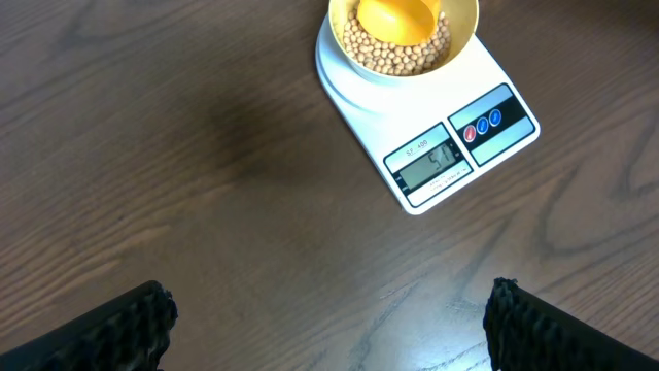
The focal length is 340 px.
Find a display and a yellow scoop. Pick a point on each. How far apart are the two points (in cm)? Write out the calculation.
Display: at (434, 163), depth ≈ 31.1 cm
Yellow scoop: at (399, 21), depth ≈ 28.8 cm
Difference in the image plane ≈ 12.7 cm
Depth difference = 31.1 - 28.8 = 2.3 cm
Distance = sqrt(difference in the image plane^2 + depth difference^2) = sqrt(12.7^2 + 2.3^2) = 12.9 cm
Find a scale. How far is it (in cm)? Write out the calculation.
Pixel: (438, 130)
Edge pixels: (352, 130), (482, 45)
Size in the image = sqrt((482 - 352)^2 + (130 - 45)^2) = 155 px
True size ≈ 15.1 cm
Depth = focal length * true size / size in the image = 340 * 15.1 / 155 = 33.1 cm
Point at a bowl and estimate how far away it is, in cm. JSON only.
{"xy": [460, 25], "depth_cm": 28.6}
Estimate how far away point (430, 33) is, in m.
0.279
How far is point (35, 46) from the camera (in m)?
0.373
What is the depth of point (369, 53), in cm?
29.6
